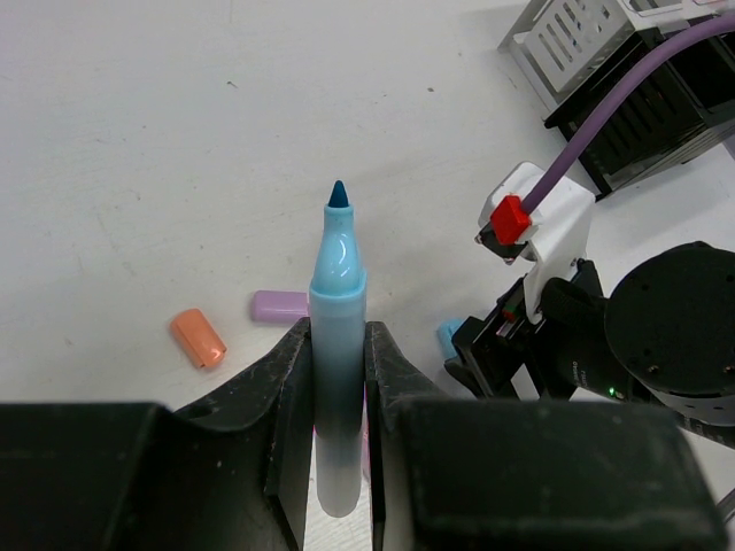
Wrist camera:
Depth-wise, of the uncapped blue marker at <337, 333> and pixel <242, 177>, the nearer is the uncapped blue marker at <337, 333>.
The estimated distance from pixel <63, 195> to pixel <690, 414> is 408 millimetres.
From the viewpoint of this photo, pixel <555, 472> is 31 millimetres away.
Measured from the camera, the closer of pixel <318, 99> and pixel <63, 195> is pixel <63, 195>.
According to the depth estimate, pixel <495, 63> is 521 millimetres from the camera.
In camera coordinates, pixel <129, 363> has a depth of 312 millimetres.
